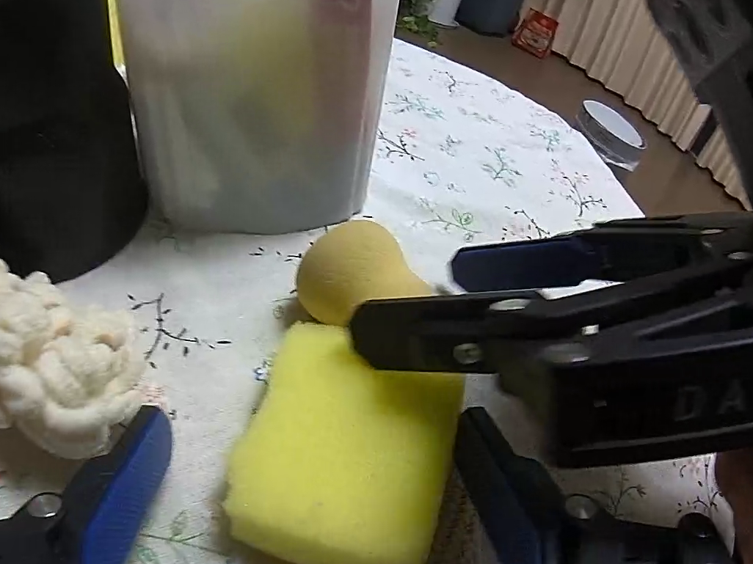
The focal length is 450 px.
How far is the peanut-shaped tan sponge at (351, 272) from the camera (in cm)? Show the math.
Actual size ≈ 3.9 cm
Edges: (296, 293), (403, 253)
Apparent size = √((403 − 296)² + (293 − 253)²) = 114 px
Distance = focal length × actual size ÷ apparent size = 450 × 3.9 ÷ 114 = 15.4 cm
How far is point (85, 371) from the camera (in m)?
0.10
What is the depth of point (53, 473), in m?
0.11
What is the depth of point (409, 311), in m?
0.11
